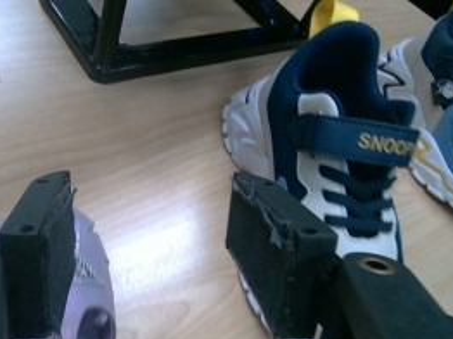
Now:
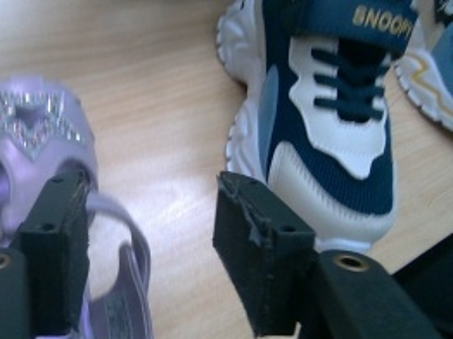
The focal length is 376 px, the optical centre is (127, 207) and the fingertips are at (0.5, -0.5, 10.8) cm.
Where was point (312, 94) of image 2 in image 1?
[322, 211]
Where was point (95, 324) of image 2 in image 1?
out of view
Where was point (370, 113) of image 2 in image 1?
[379, 227]
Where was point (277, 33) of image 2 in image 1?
[284, 145]
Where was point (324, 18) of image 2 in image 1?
[330, 142]
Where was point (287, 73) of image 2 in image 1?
[296, 185]
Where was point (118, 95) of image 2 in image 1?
[129, 198]
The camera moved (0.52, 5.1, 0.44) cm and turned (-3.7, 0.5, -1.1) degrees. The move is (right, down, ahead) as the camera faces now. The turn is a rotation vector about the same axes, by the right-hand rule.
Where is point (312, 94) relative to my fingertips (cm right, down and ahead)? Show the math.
Match in image 1: (322, 211)
Lens distortion: small
Without the rotation = (322, 211) rotated by (3.7, -0.5, 1.1) degrees = (318, 190)
Parallax in y = 190 - 94 = 96 px
Pixels from centre = 190 - 207 = -17 px
Depth = (focal length · move down - pixels from centre · move ahead) / parallax = (376 · 5.1 - (-17) · 0.44) / 96 = (1917.6 - (-7.48)) / 96 = 1925.08 / 96 = 20.1 cm
Right of the camera = (x - centre x) · depth / focal length = (312 - 127) · 20.1 / 376 = 9.9 cm
Down from the camera = (y - centre y) · depth / focal length = (94 - 207) · 20.1 / 376 = -6.0 cm
From the fingertips = (right, down, depth) - fingertips = (9.9, -6.0, 20.1) - (0.5, -0.5, 10.8) = (9.4, -5.5, 9.3) cm
Between the fingers? no
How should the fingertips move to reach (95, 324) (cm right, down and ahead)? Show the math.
Match in image 1: out of view, so can't triangulate
Depth ≈ 16.4 cm
Right of the camera = (x - centre x) · depth / focal length = (95 - 127) · 16.4 / 376 = -1.4 cm
Down from the camera = (y - centre y) · depth / focal length = (324 - 207) · 16.4 / 376 = 5.1 cm
From the fingertips = (right, down, depth) - fingertips = (-1.4, 5.1, 16.4) - (0.5, -0.5, 10.8) = (-1.9, 5.6, 5.6) cm
Between the fingers? no
